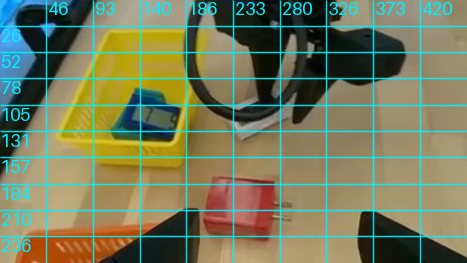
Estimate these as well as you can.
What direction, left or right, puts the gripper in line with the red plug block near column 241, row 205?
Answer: Left
